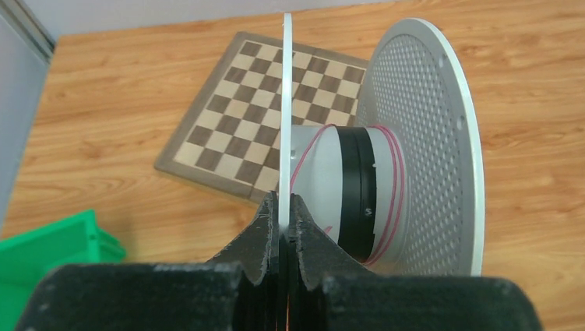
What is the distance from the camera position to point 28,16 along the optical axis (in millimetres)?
571

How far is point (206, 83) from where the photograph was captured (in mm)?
526

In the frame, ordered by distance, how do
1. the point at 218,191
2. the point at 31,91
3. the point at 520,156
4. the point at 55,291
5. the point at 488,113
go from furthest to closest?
1. the point at 31,91
2. the point at 488,113
3. the point at 520,156
4. the point at 218,191
5. the point at 55,291

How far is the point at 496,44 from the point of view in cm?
59.4

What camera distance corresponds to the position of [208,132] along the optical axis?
0.482m

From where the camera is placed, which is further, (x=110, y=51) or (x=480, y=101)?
(x=110, y=51)

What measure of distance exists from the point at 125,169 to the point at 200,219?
14.2 cm

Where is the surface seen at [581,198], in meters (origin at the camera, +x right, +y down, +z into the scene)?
(0.388, 0.044, 0.452)

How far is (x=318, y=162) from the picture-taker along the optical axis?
0.168 metres

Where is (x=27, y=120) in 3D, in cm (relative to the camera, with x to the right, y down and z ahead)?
(-43.9, -7.5, 54.5)

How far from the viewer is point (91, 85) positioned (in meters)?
0.560

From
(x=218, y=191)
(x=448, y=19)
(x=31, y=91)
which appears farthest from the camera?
(x=448, y=19)

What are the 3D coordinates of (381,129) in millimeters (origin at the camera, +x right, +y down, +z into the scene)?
(50, -20, 189)

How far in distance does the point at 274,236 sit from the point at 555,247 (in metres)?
0.473

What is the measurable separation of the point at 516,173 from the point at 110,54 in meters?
0.687

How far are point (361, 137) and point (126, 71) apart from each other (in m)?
0.531

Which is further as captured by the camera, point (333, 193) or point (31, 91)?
point (31, 91)

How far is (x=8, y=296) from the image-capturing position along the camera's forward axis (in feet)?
1.153

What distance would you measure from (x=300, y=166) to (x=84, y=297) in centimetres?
13.8

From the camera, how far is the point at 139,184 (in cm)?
47.1

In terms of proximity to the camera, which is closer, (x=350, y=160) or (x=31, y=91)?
(x=350, y=160)

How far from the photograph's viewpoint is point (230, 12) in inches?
24.79

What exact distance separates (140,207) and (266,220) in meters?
0.400
